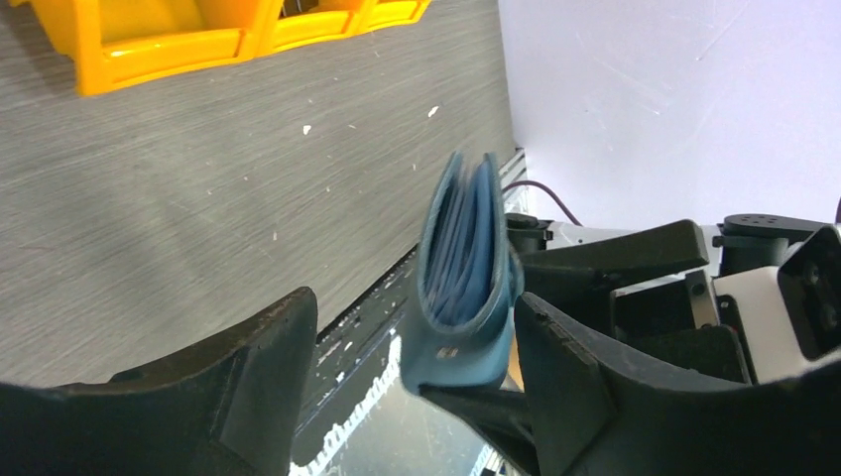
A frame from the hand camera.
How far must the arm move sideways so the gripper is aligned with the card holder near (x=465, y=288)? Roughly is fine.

Right 17 millimeters.

